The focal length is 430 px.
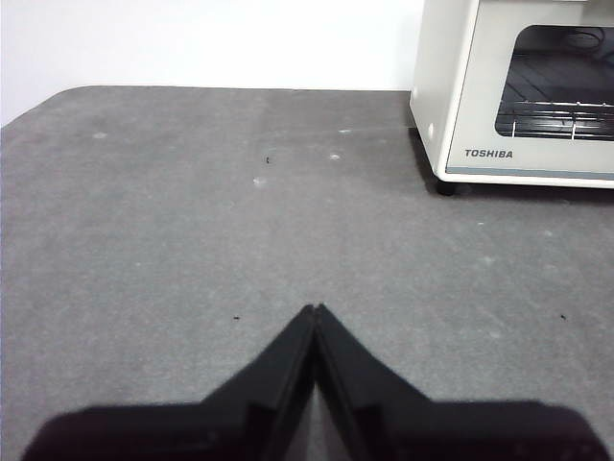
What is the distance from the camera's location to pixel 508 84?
1.141 feet

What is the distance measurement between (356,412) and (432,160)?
1.203 ft

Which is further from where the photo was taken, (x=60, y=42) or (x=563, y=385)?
(x=60, y=42)

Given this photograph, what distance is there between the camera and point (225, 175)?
449mm

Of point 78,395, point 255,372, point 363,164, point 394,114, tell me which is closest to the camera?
point 255,372

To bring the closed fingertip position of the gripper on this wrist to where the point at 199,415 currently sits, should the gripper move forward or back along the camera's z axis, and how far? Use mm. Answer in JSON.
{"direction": "back", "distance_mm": 68}

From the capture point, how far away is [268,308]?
0.290 m

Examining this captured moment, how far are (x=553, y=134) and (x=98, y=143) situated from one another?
0.472 m

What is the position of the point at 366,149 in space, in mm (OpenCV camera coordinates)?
(61, -96, 513)

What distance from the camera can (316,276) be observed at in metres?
0.319

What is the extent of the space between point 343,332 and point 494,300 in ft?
0.742

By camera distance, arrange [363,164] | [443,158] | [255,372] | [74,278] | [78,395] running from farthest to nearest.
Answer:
1. [363,164]
2. [443,158]
3. [74,278]
4. [78,395]
5. [255,372]

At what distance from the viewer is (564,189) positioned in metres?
0.435

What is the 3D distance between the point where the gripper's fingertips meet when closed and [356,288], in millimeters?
188

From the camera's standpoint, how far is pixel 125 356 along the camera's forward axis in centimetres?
25.6

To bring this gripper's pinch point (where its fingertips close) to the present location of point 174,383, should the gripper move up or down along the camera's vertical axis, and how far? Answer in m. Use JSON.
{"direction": "down", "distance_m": 0.055}

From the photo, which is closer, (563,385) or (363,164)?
(563,385)

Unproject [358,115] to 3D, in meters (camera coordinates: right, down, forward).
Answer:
(0.062, -0.161, 0.609)

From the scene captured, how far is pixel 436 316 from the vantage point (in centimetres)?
28.8

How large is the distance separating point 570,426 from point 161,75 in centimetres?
74.6

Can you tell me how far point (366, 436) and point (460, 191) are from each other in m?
0.398

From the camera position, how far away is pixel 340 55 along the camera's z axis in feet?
2.230

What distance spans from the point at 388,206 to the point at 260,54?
401mm

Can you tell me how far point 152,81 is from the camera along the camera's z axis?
69.7cm

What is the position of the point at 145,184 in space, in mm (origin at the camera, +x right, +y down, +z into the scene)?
(-165, -45, 427)

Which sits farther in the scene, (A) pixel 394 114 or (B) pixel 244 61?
(B) pixel 244 61

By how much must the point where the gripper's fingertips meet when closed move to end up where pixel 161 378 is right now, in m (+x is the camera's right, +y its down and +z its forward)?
(-0.086, 0.053, 0.121)
